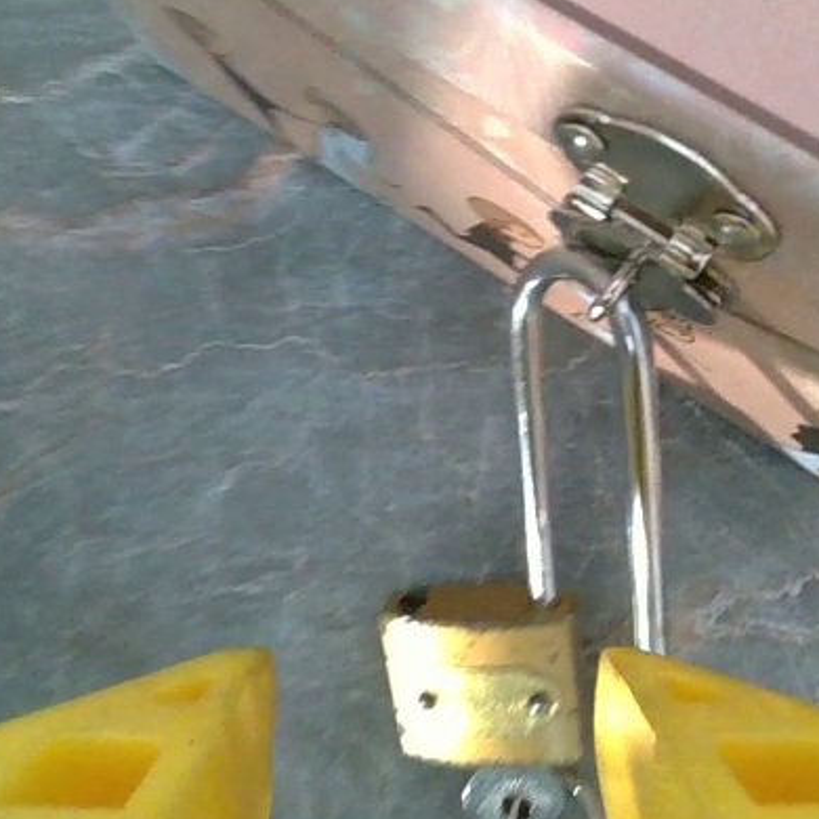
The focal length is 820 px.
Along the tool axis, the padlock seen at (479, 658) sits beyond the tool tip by two centimetres.
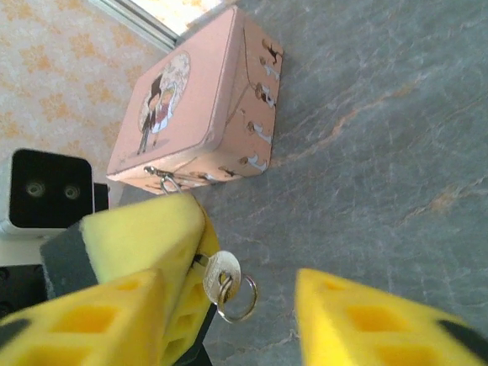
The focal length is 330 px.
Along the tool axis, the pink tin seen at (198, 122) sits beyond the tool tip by twenty-four centimetres.
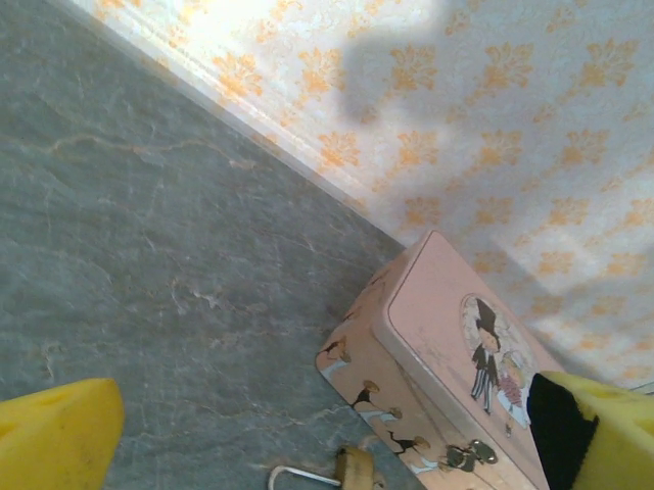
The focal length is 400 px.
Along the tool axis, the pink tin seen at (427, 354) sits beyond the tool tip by sixteen centimetres.
